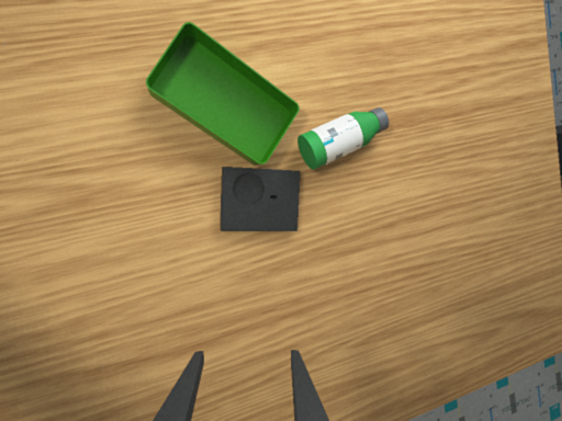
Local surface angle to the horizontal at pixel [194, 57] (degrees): 0
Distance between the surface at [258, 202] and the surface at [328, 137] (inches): 4.4
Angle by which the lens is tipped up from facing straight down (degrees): 16
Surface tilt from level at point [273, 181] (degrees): 0
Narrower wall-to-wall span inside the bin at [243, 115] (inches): 3.1
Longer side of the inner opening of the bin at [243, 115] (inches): 5.8
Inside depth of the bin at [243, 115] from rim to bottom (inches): 1.3
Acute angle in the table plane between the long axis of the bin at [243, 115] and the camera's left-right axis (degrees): 33
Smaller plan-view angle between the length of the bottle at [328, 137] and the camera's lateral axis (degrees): 24
